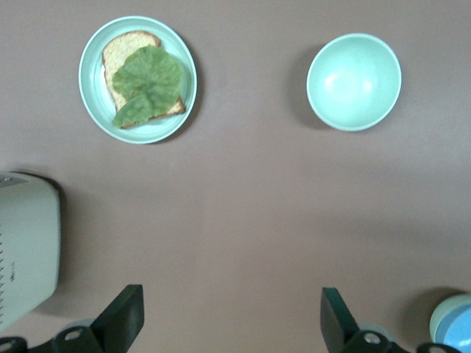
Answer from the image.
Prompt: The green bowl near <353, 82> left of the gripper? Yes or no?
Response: no

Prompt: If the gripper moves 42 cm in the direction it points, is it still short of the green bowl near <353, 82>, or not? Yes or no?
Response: no

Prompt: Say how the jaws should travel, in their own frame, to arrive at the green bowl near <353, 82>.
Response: right 17.3 cm, up 20.6 cm and forward 33.5 cm

